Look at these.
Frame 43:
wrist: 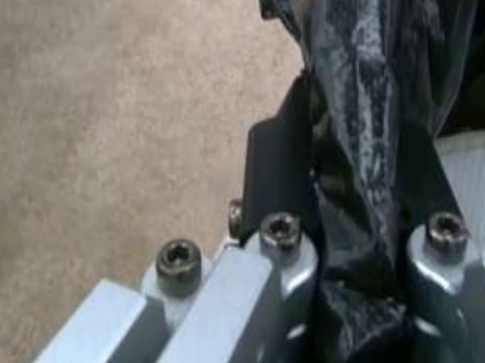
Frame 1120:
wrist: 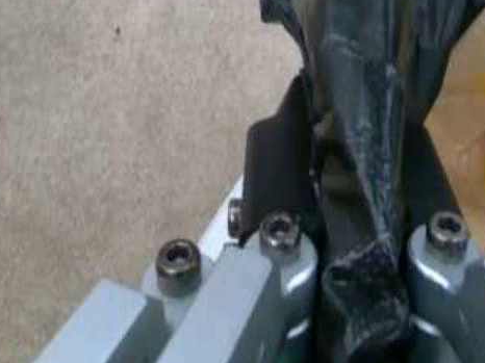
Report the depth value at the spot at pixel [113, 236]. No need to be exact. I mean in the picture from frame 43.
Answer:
597 mm, roughly.
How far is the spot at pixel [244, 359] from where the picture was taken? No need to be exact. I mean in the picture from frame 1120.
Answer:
75 mm or so.
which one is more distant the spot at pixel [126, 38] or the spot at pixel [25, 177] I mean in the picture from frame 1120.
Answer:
That would be the spot at pixel [126, 38].
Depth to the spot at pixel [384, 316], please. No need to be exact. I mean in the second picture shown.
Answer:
Around 87 mm.
